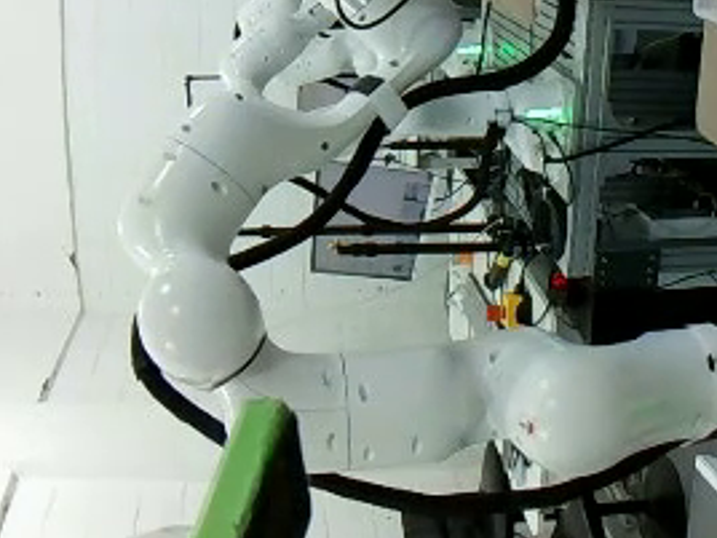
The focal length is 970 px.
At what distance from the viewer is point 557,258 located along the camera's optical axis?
1.987 meters

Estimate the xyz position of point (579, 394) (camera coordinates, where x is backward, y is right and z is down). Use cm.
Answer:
(-80.2, 18.4, 10.9)

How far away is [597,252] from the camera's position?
6.565ft

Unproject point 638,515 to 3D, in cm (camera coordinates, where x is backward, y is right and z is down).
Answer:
(-326.6, 95.8, 89.0)

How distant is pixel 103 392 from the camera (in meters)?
4.424

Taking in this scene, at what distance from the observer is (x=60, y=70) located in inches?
186.91

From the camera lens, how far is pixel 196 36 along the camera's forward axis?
481.4cm

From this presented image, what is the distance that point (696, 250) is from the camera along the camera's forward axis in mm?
2059

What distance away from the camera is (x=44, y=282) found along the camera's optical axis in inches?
201.12

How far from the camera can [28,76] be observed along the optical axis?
15.515 ft

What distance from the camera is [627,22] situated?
5.879 feet

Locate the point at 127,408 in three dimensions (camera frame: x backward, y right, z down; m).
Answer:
(-4.316, -1.058, 0.638)
